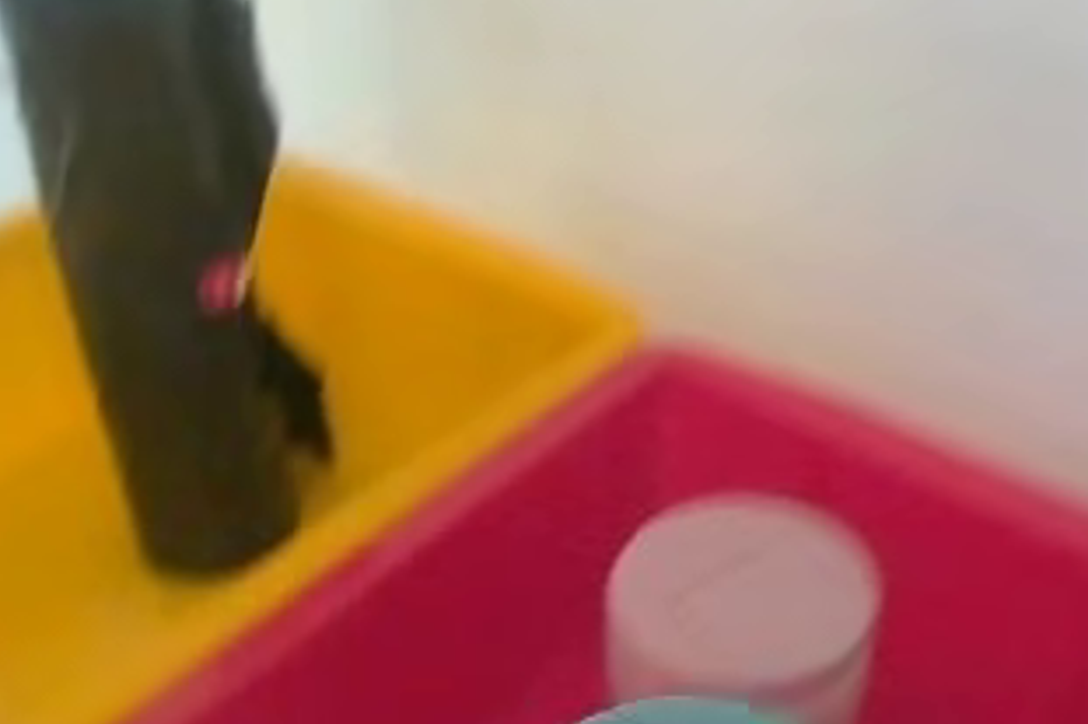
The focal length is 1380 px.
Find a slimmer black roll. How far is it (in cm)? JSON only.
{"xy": [152, 120], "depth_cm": 28.1}
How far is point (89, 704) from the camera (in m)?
0.25
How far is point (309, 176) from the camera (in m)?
0.40
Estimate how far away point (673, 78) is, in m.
0.39
